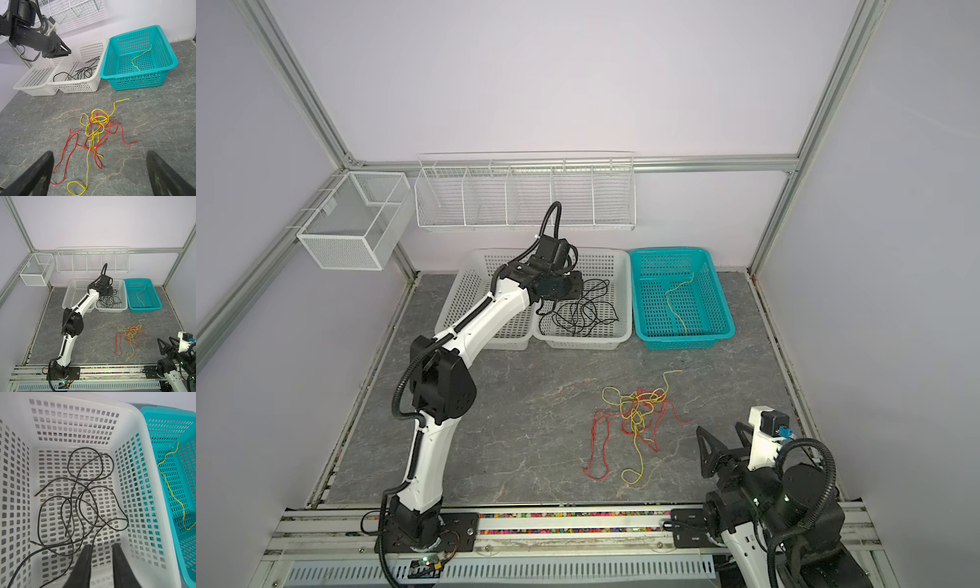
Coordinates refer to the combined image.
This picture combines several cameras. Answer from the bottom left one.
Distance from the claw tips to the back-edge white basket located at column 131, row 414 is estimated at 24.2cm.
